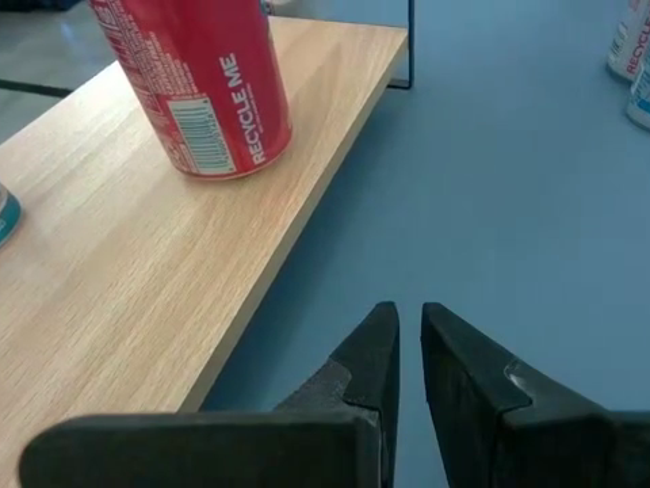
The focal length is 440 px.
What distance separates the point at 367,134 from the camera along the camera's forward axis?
1.050 ft

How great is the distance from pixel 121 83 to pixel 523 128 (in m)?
0.28

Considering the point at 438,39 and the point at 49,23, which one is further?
the point at 49,23

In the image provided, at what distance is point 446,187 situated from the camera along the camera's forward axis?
0.27 metres

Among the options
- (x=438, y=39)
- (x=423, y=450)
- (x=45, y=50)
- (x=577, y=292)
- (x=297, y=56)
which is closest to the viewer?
(x=423, y=450)

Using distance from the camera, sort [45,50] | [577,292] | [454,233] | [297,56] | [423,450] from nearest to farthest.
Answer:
[423,450] → [577,292] → [454,233] → [297,56] → [45,50]

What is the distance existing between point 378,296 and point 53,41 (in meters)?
2.99

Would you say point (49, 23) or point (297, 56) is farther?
point (49, 23)

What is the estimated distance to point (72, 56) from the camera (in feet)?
7.84

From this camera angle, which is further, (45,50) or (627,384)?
(45,50)

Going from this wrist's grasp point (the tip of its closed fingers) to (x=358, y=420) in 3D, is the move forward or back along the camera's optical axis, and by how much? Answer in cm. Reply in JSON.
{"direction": "back", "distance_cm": 7.2}

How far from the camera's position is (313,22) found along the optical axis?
0.34 meters

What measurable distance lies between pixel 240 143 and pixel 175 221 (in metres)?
0.05

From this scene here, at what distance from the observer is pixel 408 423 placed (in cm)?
17.4

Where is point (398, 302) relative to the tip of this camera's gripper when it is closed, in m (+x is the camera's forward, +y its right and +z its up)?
(0.109, 0.016, -0.009)

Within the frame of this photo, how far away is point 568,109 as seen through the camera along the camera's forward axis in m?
0.31

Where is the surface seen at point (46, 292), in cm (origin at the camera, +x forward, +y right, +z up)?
(18.4, -11.0, -1.9)

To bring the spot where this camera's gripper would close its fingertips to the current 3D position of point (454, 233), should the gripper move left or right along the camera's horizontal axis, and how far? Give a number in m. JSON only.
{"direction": "right", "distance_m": 0.053}

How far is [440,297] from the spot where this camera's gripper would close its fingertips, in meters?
0.11

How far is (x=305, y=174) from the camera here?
0.739 ft

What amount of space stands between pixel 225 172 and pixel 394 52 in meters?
0.16

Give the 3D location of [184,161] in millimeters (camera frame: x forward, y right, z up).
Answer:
(224, -68, 40)

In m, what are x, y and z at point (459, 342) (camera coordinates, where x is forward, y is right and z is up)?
(0.079, 0.025, -0.018)

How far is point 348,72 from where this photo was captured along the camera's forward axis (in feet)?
0.95

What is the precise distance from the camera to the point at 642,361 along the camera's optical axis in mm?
178

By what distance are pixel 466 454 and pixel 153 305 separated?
0.450ft

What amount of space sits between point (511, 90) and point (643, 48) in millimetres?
91
